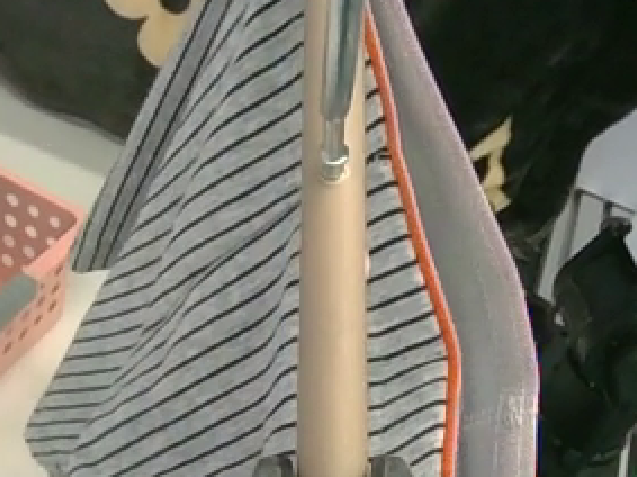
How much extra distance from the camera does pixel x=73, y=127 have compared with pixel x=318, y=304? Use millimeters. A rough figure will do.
638

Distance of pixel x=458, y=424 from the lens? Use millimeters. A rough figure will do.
182

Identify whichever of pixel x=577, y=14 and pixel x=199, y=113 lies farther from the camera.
pixel x=577, y=14

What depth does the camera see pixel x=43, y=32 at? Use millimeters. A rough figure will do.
713

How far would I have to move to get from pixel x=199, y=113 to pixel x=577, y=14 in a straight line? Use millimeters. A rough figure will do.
468

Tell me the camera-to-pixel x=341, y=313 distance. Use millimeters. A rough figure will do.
139

